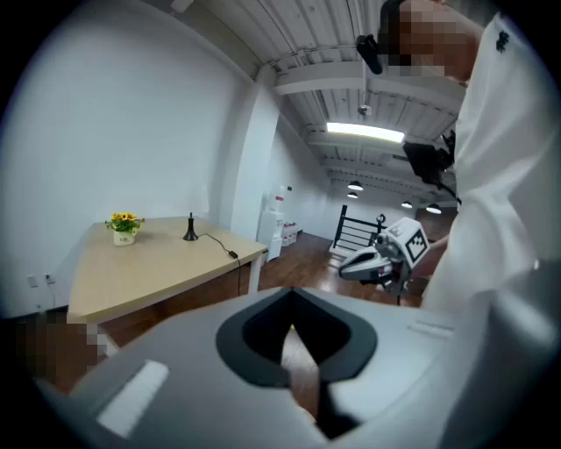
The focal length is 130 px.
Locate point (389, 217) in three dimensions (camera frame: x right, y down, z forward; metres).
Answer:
(3.883, -0.137, 4.105)

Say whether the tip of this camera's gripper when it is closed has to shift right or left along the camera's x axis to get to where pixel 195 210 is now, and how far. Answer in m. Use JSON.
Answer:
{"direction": "left", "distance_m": 0.501}

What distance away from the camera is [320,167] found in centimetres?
455.4

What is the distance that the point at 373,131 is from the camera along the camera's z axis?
4.792 feet

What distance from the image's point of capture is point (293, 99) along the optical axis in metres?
1.946

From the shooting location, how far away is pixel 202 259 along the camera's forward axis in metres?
0.579

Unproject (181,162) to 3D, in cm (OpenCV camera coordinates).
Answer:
(-98.4, -57.1, 103.0)

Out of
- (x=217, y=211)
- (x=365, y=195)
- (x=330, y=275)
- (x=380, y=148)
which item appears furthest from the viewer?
(x=365, y=195)

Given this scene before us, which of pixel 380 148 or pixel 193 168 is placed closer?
pixel 193 168

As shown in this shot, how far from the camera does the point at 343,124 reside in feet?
5.140

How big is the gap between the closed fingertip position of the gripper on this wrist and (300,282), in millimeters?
1849

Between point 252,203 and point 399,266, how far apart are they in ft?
5.616

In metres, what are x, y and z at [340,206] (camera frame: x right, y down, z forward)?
(2.175, -0.582, 4.831)

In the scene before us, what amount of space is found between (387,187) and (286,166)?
13.397 feet

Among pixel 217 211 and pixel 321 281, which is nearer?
pixel 217 211

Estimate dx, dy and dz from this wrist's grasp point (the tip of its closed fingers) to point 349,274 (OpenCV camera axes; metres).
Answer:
(0.122, 0.051, 0.127)

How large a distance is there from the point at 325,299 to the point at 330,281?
2.140 m

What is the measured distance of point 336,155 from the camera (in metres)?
4.177

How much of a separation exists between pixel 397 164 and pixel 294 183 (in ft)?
9.147

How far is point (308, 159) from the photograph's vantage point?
11.437 feet

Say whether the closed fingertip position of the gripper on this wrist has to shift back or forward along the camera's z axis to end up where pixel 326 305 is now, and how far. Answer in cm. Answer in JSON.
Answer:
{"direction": "back", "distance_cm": 3.7}

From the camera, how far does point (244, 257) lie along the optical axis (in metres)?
0.707

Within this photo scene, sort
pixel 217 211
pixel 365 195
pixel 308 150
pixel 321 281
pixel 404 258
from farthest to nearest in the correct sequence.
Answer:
pixel 365 195 → pixel 308 150 → pixel 321 281 → pixel 217 211 → pixel 404 258

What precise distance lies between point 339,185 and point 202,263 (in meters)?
5.202

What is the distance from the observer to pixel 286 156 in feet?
8.525

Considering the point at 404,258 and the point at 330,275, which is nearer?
the point at 404,258

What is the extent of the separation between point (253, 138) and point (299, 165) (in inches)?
75.75
